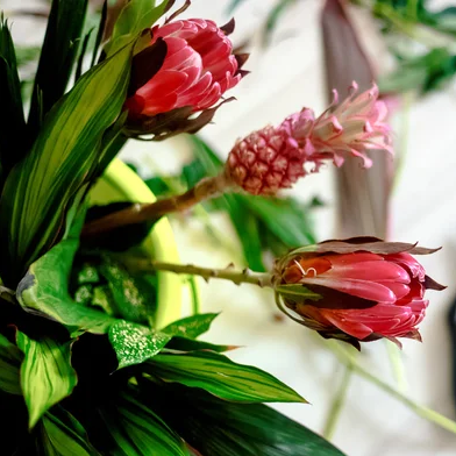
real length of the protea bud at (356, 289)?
9.9 cm.
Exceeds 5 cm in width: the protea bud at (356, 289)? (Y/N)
Y.
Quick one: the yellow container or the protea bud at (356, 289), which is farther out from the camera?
The yellow container.
